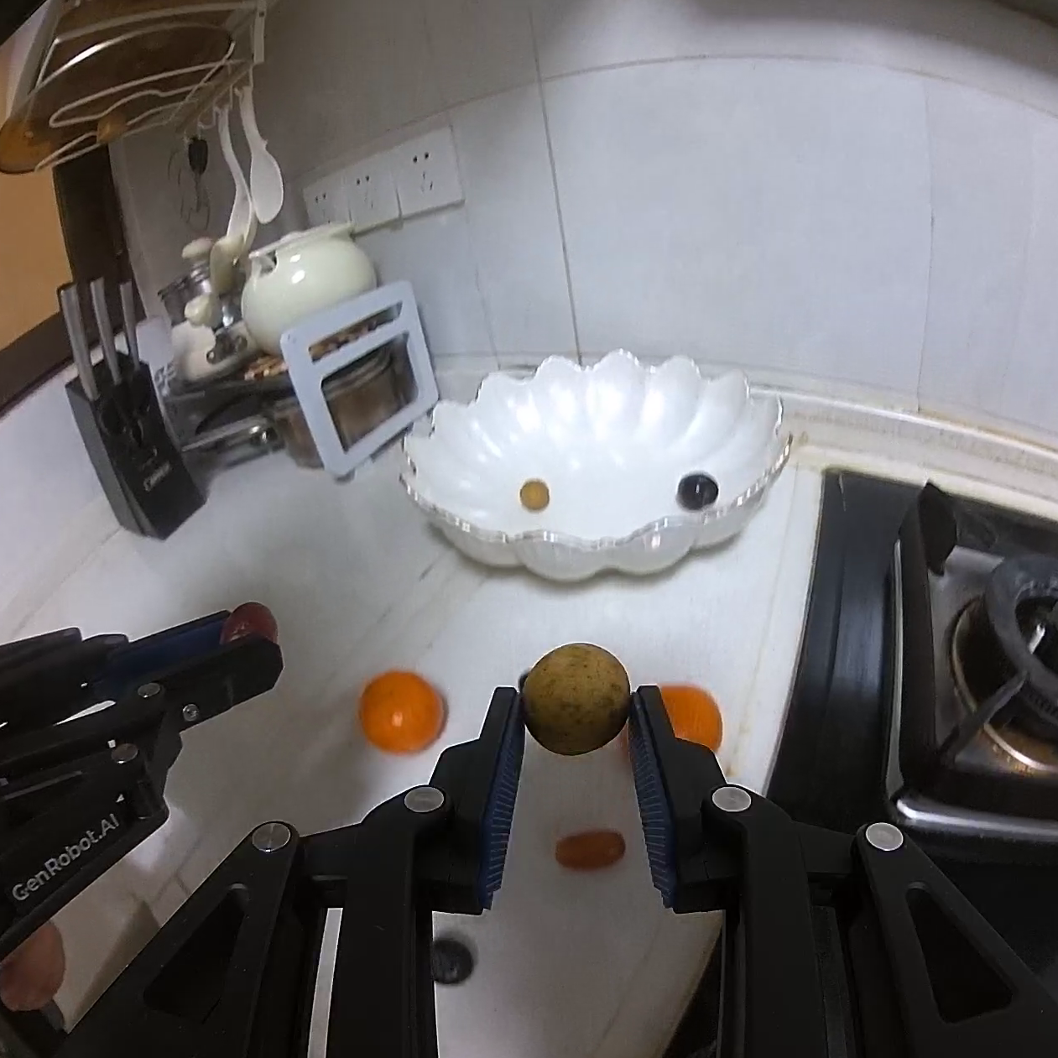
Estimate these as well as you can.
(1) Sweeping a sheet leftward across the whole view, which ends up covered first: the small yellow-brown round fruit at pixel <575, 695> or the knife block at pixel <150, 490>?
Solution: The small yellow-brown round fruit
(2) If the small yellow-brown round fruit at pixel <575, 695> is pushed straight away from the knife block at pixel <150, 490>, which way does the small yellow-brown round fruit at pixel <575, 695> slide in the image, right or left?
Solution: Right
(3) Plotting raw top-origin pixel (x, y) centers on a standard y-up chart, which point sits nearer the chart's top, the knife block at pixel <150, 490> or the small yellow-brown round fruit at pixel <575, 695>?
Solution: The small yellow-brown round fruit
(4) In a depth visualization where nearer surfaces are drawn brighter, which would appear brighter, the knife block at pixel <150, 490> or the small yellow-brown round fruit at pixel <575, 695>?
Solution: The small yellow-brown round fruit
